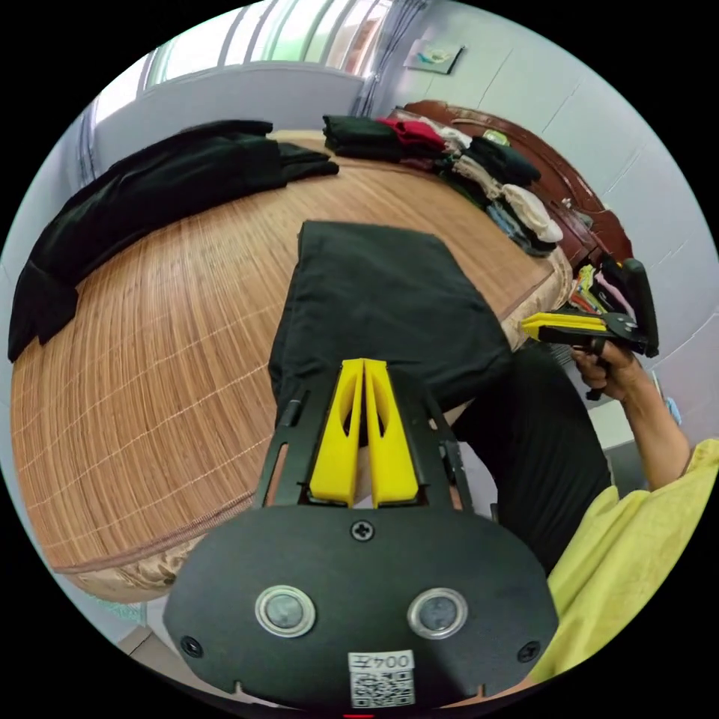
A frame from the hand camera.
- The spot at (441, 248) is how far from the camera? Give it in inches. No need to be exact.
- 16 in.
- From the camera's point of view, which is nearer: the spot at (213, 336) or the spot at (415, 461)?
- The spot at (415, 461).
- Is it the spot at (210, 435) or the spot at (359, 293) that's farther from the camera?
- The spot at (359, 293).
- How far from the spot at (290, 244) is the spot at (213, 336)? Give it in inches. No need to be exact.
- 9 in.
- Is the spot at (417, 296) nearer than 8 in to the camera or not? Yes or no?
- No.
- Estimate the distance between the camera and the spot at (290, 244). Give it in inches. No need to be exact.
- 14 in.
- Give an estimate of the distance between the spot at (417, 296) and the spot at (441, 248). Give it in inches. No need to be exact.
- 7 in.
- dist the spot at (210, 435) to the spot at (359, 293)? Give it in inches. No need to be exact.
- 11 in.
